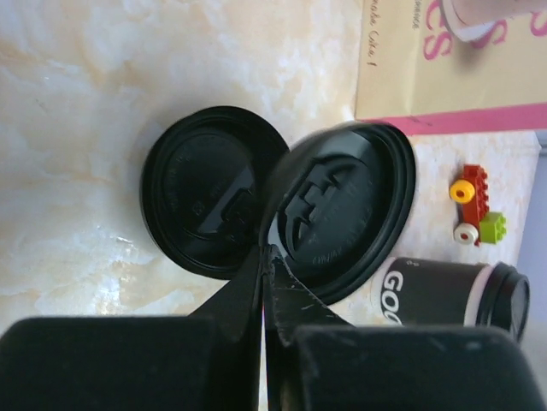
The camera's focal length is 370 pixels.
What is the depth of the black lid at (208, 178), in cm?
19.4
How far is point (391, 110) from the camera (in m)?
0.30
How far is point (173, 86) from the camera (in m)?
0.21
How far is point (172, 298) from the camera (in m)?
0.22
